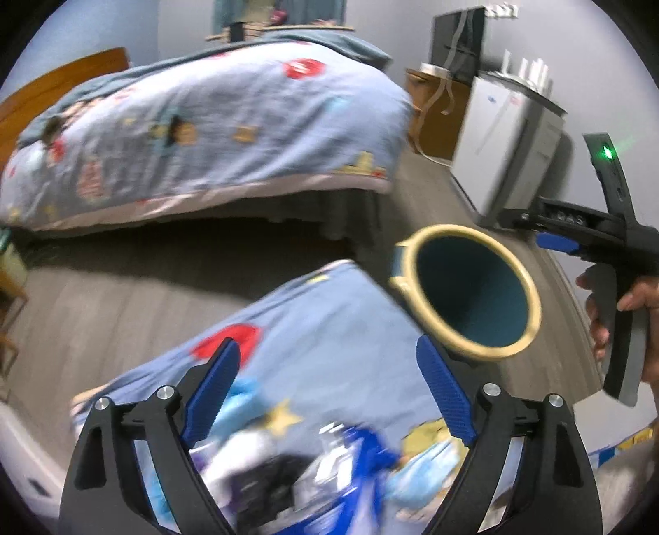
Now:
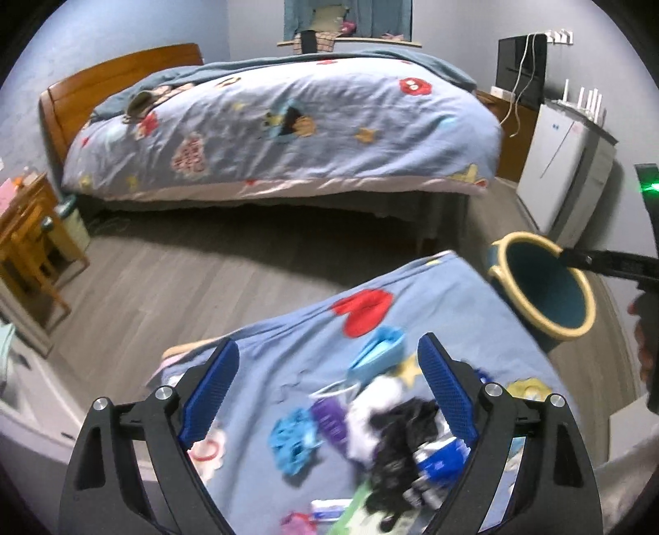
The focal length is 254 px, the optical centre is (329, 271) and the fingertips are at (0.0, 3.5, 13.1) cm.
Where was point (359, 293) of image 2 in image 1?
[220, 331]
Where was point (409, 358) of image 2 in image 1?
[278, 406]
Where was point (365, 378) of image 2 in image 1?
[223, 434]
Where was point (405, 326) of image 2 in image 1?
[273, 368]
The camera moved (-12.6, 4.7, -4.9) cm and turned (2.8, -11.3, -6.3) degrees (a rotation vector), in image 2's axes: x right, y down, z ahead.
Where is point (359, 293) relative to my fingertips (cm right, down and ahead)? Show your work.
Match in image 1: (220, 331)
Lens distortion: too large to triangulate
Depth by eye ≈ 35.7 cm
Right of the camera = (x − centre x) × depth / focal length = (359 − 329) × 35.7 / 254 = 4.2 cm
Down from the camera = (y − centre y) × depth / focal length = (293 − 271) × 35.7 / 254 = 3.1 cm
Offset = (right, down, depth) − fingertips = (4.2, 3.1, 35.7) − (0.0, 3.5, 13.1) = (4.2, -0.4, 22.6) cm
Would closing now pinch that exact spot? no
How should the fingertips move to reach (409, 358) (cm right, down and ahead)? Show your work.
Match in image 1: (278, 406)
Lens distortion: too large to triangulate
Depth by eye ≈ 30.0 cm
Right of the camera ≈ 10.2 cm
Down from the camera ≈ 11.2 cm
Offset = (right, down, depth) − fingertips = (10.2, 11.2, 30.0) − (0.0, 3.5, 13.1) = (10.2, 7.7, 16.9) cm
Would closing now pinch that exact spot? no
